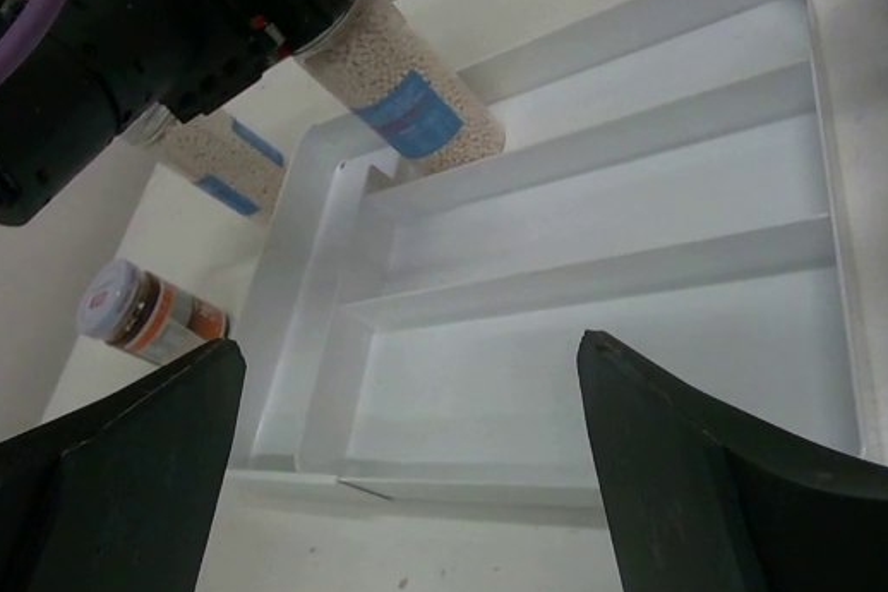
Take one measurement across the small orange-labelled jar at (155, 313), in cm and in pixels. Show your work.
Actual span ~ 5.8 cm
Opposite edges: (134, 354), (171, 283)
Span in the image = sqrt((171 - 134)**2 + (354 - 283)**2) = 80 px
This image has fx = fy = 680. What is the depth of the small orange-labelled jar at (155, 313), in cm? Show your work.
Distance = focal length * actual span / span in the image = 680 * 5.8 / 80 = 49.3 cm
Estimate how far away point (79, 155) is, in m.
0.24
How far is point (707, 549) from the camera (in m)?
0.08
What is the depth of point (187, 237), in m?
0.68
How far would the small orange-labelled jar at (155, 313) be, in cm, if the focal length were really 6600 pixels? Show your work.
Distance = focal length * actual span / span in the image = 6600 * 5.8 / 80 = 478.5 cm
